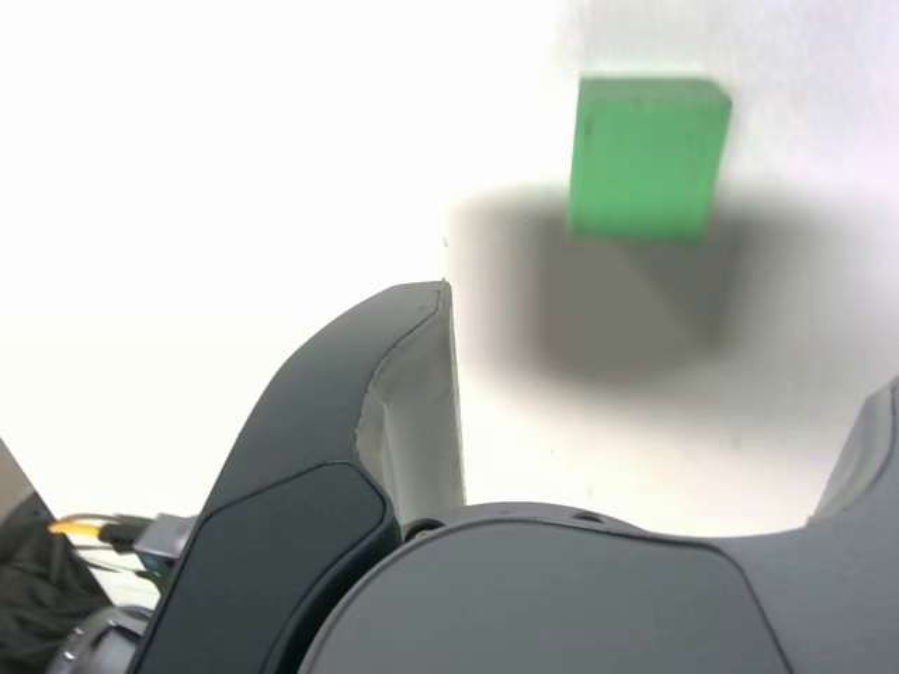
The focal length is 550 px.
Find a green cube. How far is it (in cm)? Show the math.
Location: (648, 134)
Edge pixels: (573, 153), (718, 162)
Apparent span = sqrt((718 - 573)**2 + (162 - 153)**2) = 145 px
Real span ~ 3.9 cm
Depth = focal length * real span / apparent span = 550 * 3.9 / 145 = 14.8 cm
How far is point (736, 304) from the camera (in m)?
0.210
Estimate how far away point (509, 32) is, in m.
0.175
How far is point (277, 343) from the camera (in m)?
0.272
